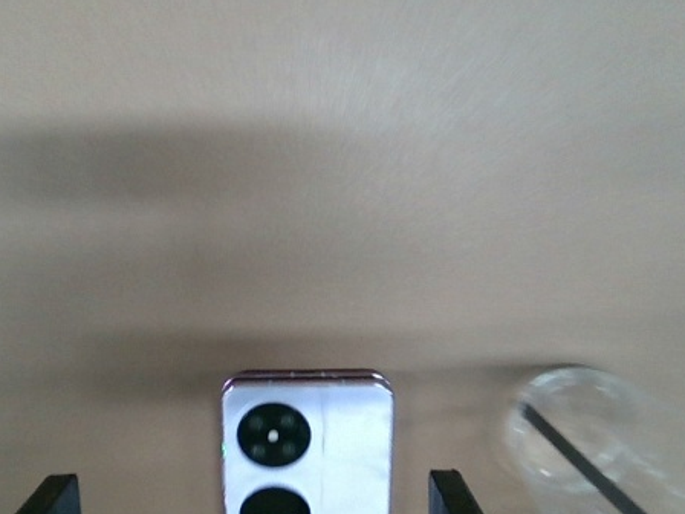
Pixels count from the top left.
Give an estimate of the distance between the phone at <308, 465> and pixel <360, 344>. Use cm. Answer in a sentence.
The phone at <308, 465> and pixel <360, 344> are 5.7 centimetres apart.

distance from camera to the phone at <308, 465>? Use cm. Answer in a sentence.
Relative to the camera, the phone at <308, 465> sits at a depth of 25.5 centimetres.

Tell me how far into the scene pixel <405, 476> sits, measured from the camera. Use cm. Answer in a sentence.
Seen from the camera, pixel <405, 476> lies at a depth of 27.6 centimetres.

What depth would a depth sensor at the camera report for pixel <360, 344>? Use cm. Answer in a sentence.
From the lens, pixel <360, 344> is about 25.9 centimetres away.

Compute the depth of pixel <375, 392> in camera coordinates. Use cm. Answer in a sentence.
Pixel <375, 392> has a depth from the camera of 25.1 centimetres.

